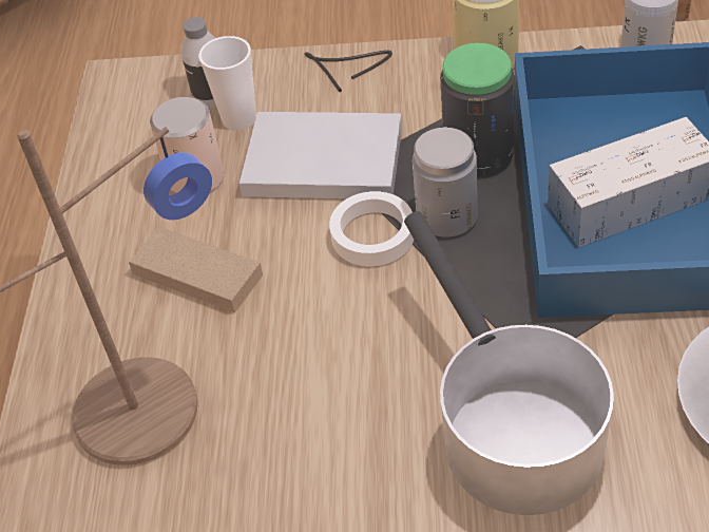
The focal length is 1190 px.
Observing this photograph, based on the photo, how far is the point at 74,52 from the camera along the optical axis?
2749 millimetres

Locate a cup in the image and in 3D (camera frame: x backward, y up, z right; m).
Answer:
(230,80), at (-1.534, 0.238, -0.159)

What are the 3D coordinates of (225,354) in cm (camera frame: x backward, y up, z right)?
(-135.8, -10.0, -14.7)

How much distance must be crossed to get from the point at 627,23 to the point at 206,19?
4.665 feet

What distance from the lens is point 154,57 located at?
1.728 meters

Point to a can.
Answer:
(188, 135)

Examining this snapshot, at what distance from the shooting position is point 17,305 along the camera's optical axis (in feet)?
7.388

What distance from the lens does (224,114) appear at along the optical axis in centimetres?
158.9

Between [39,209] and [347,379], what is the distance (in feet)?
4.222

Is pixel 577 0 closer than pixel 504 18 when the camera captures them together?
No

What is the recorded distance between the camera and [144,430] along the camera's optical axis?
1283mm

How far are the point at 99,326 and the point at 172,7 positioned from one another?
1.776 metres

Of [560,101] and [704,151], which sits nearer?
[704,151]

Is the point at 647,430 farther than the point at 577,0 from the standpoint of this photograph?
No

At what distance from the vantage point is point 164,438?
1.273 m

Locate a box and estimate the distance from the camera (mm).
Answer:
[321,154], 1521 mm

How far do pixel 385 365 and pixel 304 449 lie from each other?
0.445ft

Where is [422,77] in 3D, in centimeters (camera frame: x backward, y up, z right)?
(-164.5, 26.0, 9.4)

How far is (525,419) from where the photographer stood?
125.7 cm

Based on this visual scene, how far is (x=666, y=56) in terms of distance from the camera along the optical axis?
1.528 metres
